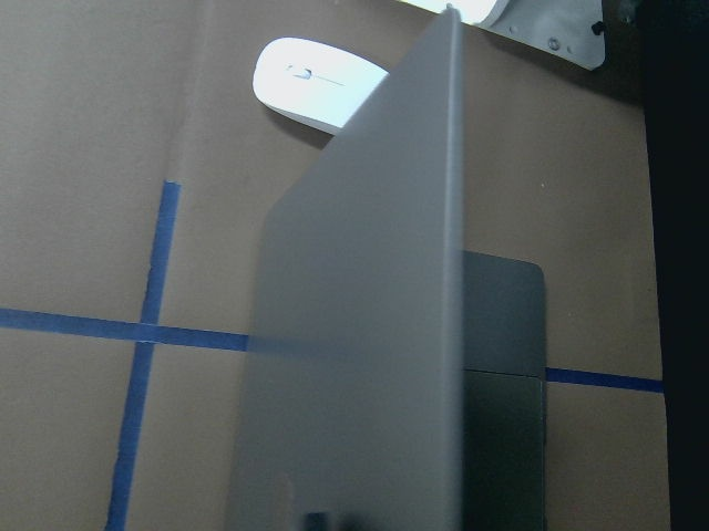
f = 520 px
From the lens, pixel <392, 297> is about 14.2 centimetres away.
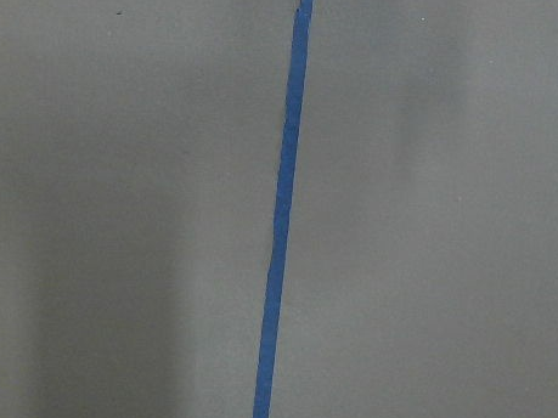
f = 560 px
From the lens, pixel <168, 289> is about 35.1 centimetres away.
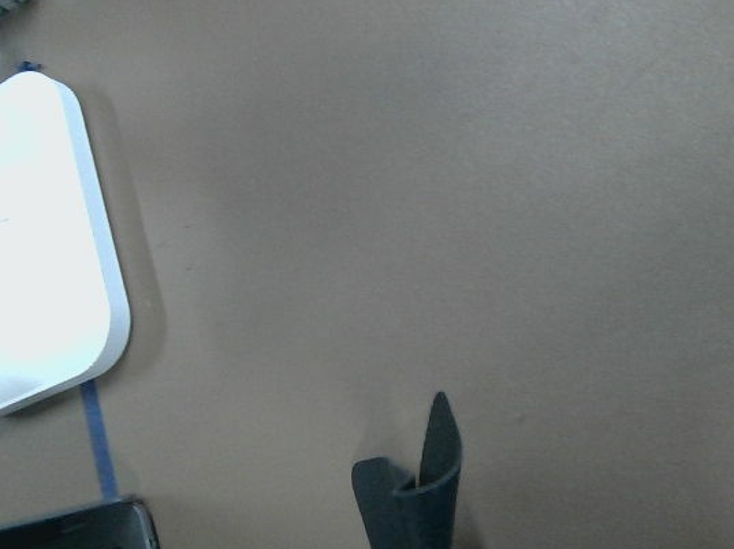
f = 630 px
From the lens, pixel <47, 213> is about 32.5 centimetres away.
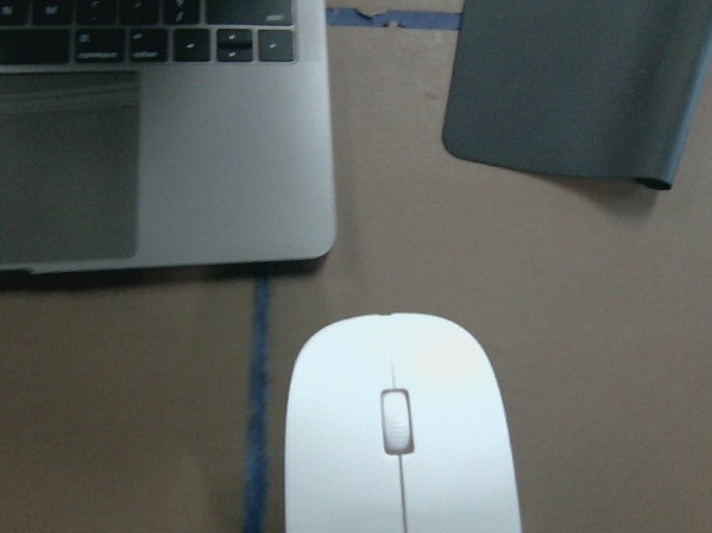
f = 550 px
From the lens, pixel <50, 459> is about 21.9 centimetres away.
